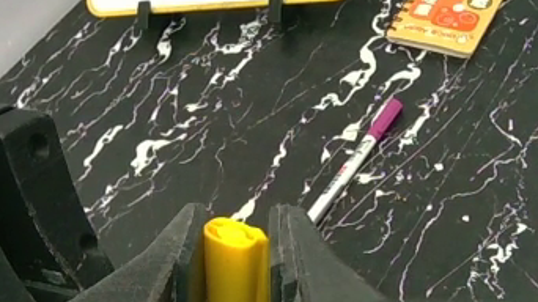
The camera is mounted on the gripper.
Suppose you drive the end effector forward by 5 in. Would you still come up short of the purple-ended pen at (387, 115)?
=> yes
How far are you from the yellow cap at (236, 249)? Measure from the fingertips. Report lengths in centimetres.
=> 2.2
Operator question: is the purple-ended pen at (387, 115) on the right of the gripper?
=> yes
